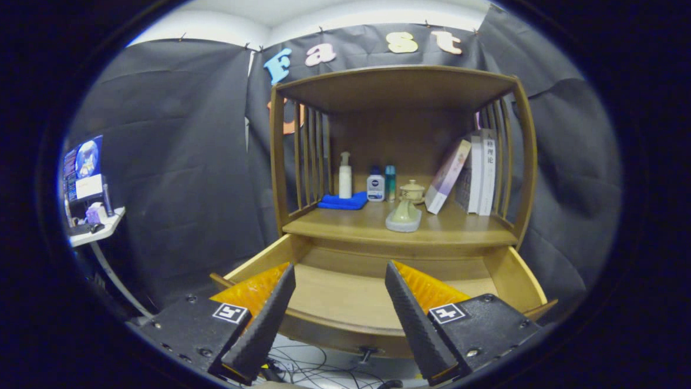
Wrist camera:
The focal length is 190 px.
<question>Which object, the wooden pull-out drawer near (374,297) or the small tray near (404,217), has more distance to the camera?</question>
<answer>The small tray.</answer>
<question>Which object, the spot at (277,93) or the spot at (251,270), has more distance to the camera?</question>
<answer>The spot at (277,93).</answer>
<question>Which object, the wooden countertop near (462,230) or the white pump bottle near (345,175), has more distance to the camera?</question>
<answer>The white pump bottle.</answer>
